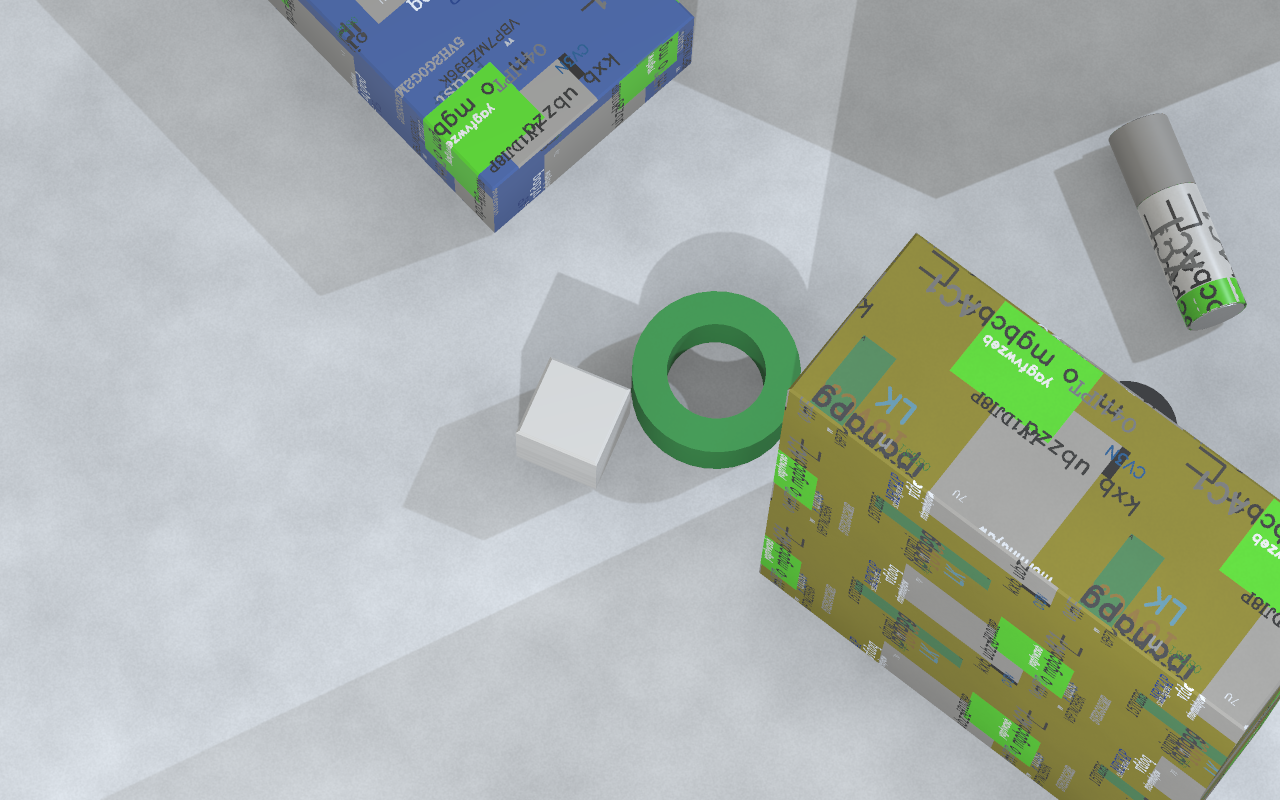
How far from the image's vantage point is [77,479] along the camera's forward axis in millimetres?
1384

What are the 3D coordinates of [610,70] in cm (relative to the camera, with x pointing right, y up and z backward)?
(-1.0, 10.7, -138.5)

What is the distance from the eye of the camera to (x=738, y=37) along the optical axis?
1434 millimetres

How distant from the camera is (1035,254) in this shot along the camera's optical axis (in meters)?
1.412

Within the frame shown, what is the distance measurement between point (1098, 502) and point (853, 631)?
7.52 inches

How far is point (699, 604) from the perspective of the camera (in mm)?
1375

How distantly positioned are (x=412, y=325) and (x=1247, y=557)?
0.336 m

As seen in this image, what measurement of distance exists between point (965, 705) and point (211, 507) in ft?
0.825

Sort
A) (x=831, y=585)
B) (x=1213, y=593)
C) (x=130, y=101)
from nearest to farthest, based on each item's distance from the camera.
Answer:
(x=1213, y=593) < (x=831, y=585) < (x=130, y=101)

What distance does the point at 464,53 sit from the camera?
4.547 ft

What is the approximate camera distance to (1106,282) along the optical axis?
1410 mm

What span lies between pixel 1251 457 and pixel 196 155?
0.361 meters

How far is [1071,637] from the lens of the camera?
3.942 feet

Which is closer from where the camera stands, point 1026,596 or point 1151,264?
point 1026,596

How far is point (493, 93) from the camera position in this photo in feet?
4.534

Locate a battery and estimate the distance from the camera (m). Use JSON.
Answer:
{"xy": [1177, 222], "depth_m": 1.394}

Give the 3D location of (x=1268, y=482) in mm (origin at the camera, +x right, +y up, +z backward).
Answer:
(204, -27, -1390)

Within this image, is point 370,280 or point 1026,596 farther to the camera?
point 370,280
